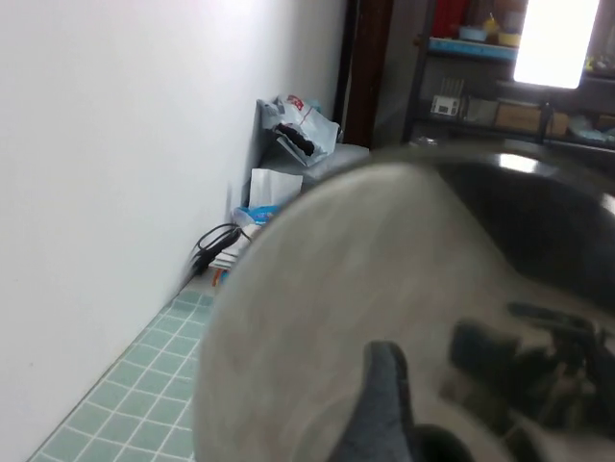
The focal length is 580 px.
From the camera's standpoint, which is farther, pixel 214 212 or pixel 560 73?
pixel 560 73

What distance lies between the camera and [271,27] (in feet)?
4.834

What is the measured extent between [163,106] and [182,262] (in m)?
0.312

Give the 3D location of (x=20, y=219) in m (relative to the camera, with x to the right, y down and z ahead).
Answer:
(-0.279, -0.019, 0.575)

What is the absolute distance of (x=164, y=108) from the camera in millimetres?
883

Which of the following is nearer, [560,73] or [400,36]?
[560,73]

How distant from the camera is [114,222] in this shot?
77.9cm

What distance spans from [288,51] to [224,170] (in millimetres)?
637

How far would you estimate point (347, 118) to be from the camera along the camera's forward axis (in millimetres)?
3585

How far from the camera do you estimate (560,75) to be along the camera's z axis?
5.135ft

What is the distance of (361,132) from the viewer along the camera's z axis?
11.848 ft

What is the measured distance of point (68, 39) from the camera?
605mm

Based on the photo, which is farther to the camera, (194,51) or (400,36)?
(400,36)

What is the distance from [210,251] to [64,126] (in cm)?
55.4

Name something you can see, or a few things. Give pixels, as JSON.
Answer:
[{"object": "single pot lid", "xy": [384, 270]}]

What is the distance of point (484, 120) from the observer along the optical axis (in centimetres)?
402.2

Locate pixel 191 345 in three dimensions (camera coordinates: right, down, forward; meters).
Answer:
(-0.176, 0.166, 0.910)

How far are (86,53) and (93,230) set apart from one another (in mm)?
211
